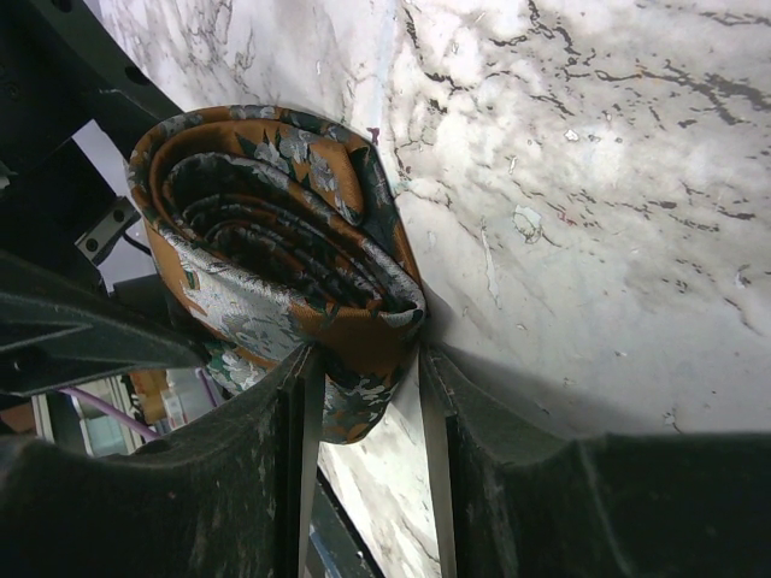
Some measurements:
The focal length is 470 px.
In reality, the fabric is 7cm wide.
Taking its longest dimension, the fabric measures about 13cm.
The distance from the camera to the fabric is 16cm.
